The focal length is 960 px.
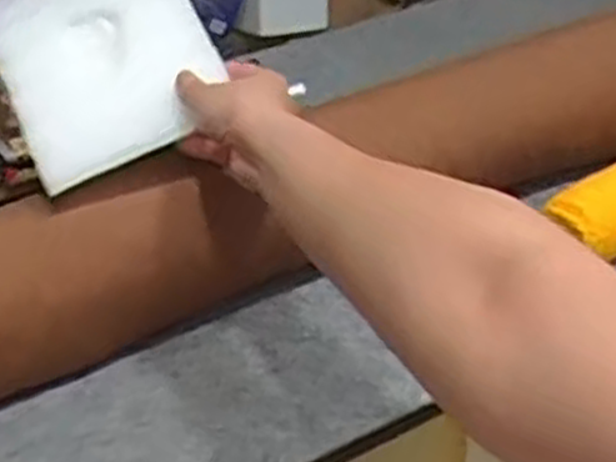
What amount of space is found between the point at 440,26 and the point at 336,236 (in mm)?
824

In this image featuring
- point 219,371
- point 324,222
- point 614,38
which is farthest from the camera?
point 614,38

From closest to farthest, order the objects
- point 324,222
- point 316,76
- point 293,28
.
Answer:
1. point 324,222
2. point 316,76
3. point 293,28

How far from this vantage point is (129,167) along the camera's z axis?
27.41 inches

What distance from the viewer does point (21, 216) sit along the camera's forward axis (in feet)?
2.171

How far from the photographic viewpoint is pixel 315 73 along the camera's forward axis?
1273 mm

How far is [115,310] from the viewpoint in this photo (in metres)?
0.670

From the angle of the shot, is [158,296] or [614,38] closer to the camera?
[158,296]

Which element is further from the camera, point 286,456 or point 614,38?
point 614,38

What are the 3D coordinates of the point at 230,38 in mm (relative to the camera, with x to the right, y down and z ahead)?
(-176, -438, 2164)

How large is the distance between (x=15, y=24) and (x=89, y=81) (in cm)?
7.4

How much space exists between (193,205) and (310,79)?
0.631 metres

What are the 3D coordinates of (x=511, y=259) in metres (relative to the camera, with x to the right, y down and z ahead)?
(0.083, 0.011, 0.389)

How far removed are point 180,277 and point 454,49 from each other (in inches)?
27.59

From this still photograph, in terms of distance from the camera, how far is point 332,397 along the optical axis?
650 millimetres

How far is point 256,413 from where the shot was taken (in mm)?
640

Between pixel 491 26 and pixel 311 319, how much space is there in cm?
70.7

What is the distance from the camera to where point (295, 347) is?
2.305 feet

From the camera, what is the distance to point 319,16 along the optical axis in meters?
2.238

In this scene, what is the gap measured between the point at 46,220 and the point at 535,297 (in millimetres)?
394

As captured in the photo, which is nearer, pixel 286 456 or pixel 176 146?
pixel 286 456

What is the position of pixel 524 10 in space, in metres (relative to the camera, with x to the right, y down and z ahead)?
(0.312, -0.319, 1.373)

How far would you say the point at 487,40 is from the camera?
51.07 inches
